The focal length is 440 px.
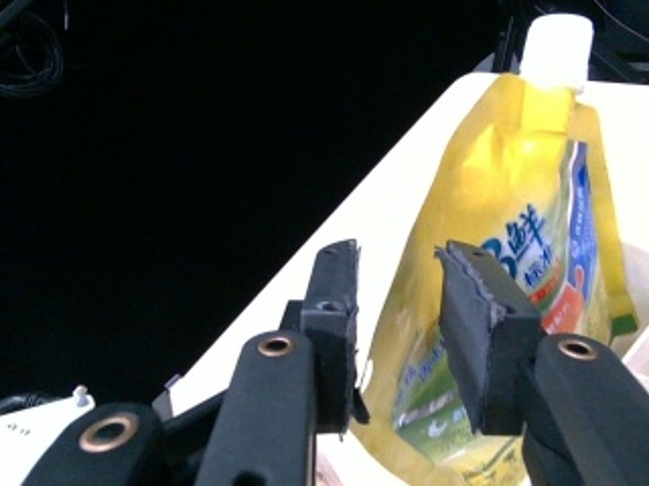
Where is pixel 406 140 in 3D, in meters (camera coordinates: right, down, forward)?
(0.096, -0.118, 0.505)

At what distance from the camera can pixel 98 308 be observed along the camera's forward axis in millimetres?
967

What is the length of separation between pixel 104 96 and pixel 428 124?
637 millimetres

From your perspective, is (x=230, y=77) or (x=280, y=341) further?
(x=230, y=77)

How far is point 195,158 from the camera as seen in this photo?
3.150ft

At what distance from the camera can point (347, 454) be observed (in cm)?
31.9

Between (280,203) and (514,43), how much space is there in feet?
2.787

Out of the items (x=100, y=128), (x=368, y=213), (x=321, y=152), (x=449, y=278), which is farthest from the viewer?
(x=321, y=152)

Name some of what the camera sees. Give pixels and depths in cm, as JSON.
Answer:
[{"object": "pouch", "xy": [524, 183], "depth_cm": 13.4}]

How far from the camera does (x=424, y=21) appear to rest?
1.146 metres

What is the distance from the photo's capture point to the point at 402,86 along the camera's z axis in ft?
3.881

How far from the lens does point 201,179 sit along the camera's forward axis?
0.982m

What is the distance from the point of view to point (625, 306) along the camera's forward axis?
0.716ft

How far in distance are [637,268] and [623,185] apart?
0.487 ft

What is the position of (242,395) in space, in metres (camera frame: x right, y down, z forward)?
(-0.011, 0.021, 0.062)

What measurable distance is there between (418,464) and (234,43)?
3.130ft

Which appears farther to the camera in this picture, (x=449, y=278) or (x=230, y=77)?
(x=230, y=77)

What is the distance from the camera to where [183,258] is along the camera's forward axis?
102.3 centimetres
